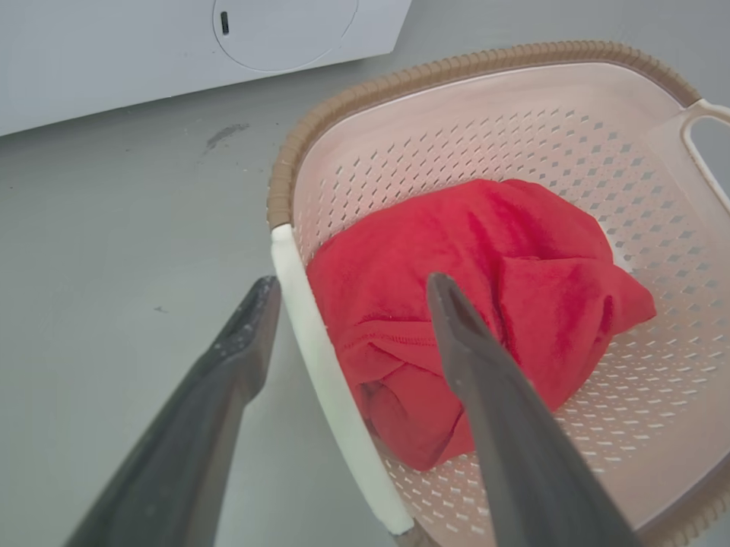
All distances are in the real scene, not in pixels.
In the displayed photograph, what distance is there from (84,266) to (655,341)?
454mm

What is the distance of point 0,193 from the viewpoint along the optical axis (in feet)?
1.013

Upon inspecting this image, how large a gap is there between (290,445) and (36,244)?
0.267m

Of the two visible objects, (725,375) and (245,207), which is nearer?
(725,375)

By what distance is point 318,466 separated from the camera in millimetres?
287

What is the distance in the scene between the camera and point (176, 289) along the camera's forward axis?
31.3 centimetres

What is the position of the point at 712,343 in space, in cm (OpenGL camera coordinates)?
(23.5, -4.8, -24.6)

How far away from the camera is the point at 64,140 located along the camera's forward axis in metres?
0.331

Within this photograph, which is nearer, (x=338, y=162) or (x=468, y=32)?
(x=338, y=162)

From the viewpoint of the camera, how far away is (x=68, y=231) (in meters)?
0.311

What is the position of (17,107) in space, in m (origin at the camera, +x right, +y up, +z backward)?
(-0.271, 0.130, -0.277)

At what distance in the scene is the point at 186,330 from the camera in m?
0.304

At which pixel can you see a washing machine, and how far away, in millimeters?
(70,61), 261 millimeters

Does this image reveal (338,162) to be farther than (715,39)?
No

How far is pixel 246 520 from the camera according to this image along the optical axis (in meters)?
0.270

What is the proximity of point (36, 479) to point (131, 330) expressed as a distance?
0.118 metres

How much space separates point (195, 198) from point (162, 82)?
0.328ft

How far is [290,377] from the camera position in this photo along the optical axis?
30.4 centimetres
